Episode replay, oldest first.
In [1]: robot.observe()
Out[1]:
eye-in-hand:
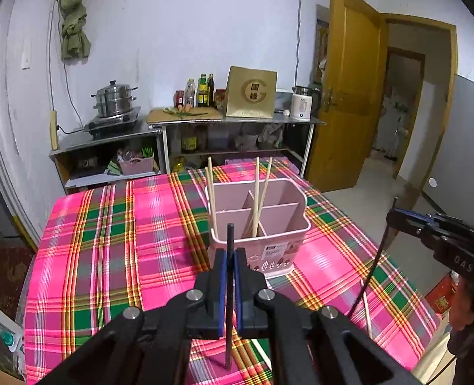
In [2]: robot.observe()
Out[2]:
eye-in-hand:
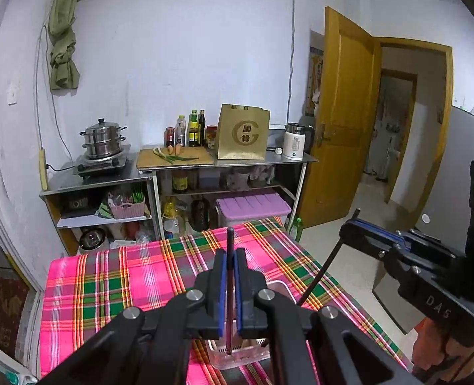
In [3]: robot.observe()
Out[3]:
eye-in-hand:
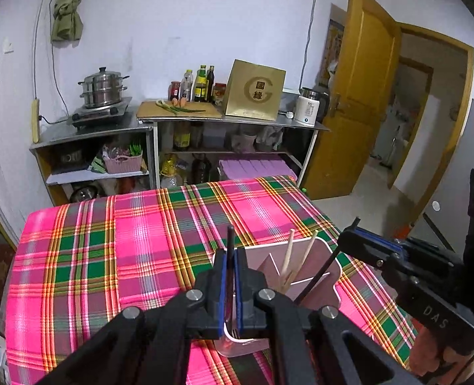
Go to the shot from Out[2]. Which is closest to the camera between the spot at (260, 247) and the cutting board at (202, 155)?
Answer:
the spot at (260, 247)
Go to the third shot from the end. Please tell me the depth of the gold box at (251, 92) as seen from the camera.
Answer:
roughly 110 centimetres
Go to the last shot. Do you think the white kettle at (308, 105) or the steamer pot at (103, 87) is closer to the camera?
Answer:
the steamer pot
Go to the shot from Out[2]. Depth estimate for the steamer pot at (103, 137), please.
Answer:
roughly 96 centimetres
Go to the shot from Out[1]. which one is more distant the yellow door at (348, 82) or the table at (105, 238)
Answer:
the yellow door
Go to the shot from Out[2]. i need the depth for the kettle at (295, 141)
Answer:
roughly 128 centimetres
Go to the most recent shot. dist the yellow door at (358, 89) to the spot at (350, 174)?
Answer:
roughly 88 centimetres
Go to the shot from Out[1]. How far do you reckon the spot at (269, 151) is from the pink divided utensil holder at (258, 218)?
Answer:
roughly 146 centimetres
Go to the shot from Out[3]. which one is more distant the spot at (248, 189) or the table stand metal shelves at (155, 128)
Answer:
the table stand metal shelves at (155, 128)
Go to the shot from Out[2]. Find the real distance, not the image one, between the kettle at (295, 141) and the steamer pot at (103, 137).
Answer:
roughly 119 centimetres
